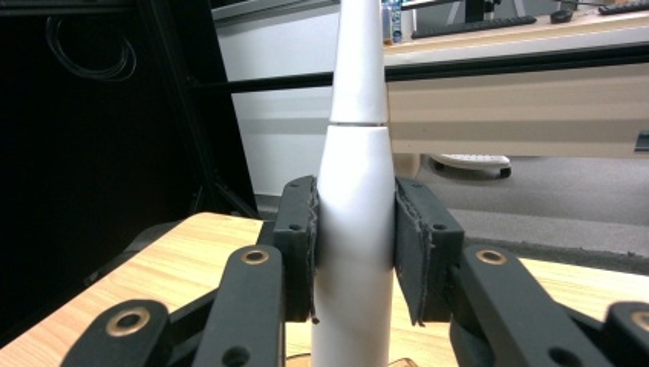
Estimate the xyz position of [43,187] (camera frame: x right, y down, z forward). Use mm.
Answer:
(-844, 13, 995)

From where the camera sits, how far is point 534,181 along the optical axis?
1.557 metres

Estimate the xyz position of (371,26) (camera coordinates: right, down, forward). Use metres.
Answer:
(0.013, -0.043, 0.090)

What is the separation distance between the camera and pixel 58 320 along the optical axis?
0.364 meters

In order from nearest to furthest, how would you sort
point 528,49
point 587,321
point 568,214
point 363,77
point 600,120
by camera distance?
point 587,321, point 363,77, point 528,49, point 600,120, point 568,214

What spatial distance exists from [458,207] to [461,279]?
150.7 centimetres

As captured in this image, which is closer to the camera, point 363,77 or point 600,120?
point 363,77

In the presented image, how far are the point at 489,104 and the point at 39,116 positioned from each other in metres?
1.411

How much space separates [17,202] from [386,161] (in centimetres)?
123.1

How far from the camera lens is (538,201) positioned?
55.51 inches

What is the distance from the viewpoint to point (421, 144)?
4.253ft

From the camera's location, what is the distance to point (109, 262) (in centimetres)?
120.0

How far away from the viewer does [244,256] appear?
0.072 m

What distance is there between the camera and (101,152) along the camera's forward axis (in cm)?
113.5

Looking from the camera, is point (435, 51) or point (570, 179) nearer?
point (435, 51)

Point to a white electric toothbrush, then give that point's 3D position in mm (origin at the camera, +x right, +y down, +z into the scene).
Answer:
(354, 230), at (9, 13, 93)

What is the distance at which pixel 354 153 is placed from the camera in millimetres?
92
